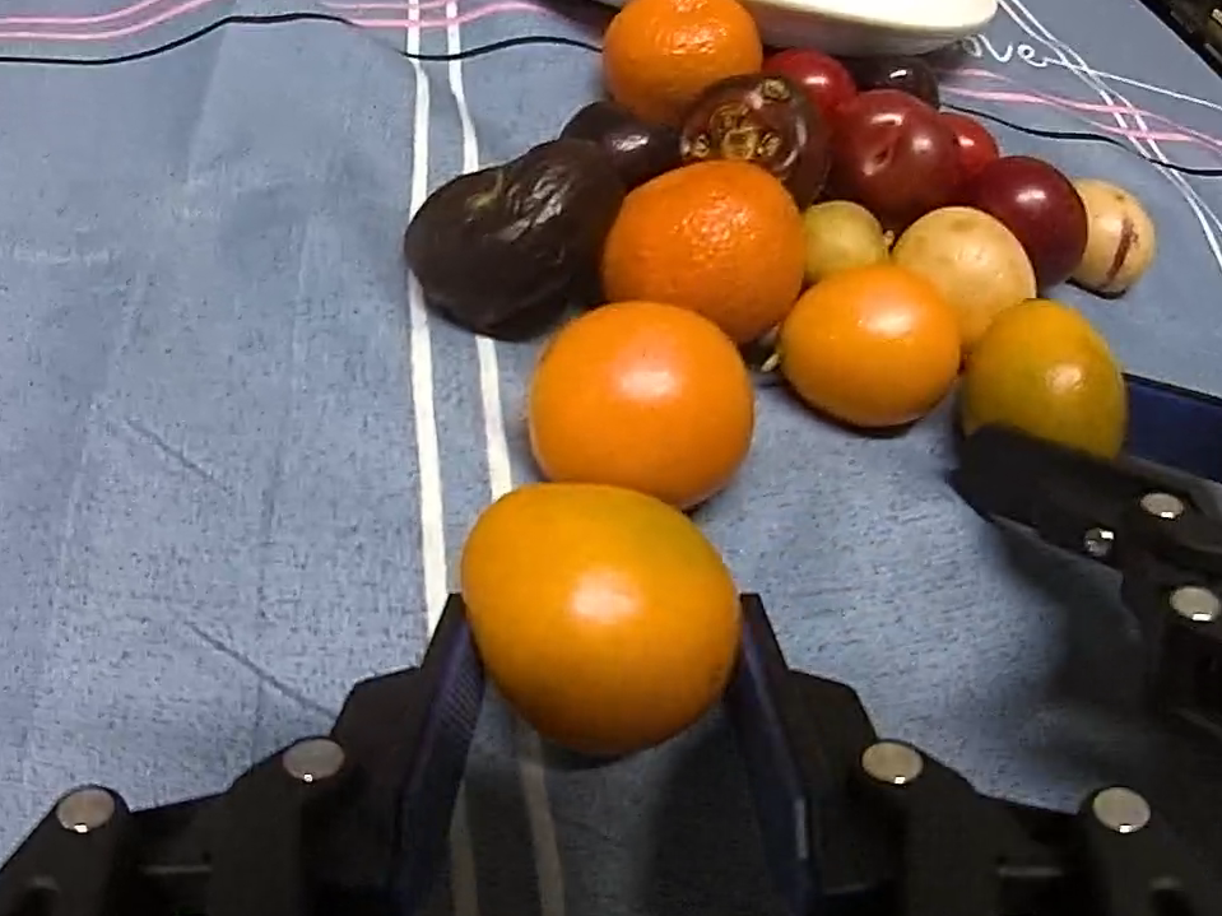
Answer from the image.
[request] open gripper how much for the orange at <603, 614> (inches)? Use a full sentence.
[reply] The width across the orange at <603, 614> works out to 1.4in.
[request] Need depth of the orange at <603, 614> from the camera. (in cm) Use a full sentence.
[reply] The estimated depth of the orange at <603, 614> from the camera is 9.4cm.
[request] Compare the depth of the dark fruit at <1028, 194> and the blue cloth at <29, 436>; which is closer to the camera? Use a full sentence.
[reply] Comparing the dark fruit at <1028, 194> with the blue cloth at <29, 436>, the nearer to the camera is the blue cloth.
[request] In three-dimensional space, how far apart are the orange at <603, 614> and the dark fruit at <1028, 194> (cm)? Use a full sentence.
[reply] The vector from the orange at <603, 614> to the dark fruit at <1028, 194> has a length of 16.5cm.
